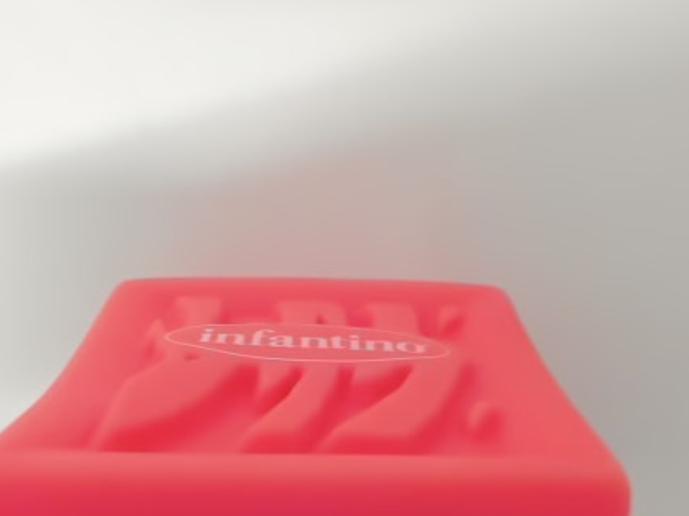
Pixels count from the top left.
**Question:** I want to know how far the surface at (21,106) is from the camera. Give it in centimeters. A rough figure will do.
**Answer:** 13

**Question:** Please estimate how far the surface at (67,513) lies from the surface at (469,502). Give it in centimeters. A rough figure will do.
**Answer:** 4

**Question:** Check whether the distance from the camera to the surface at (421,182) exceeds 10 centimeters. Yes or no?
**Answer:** Yes

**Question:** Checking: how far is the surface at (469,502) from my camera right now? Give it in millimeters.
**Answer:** 71

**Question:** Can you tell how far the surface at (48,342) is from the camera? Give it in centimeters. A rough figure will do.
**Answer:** 14

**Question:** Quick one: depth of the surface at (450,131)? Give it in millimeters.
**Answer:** 135

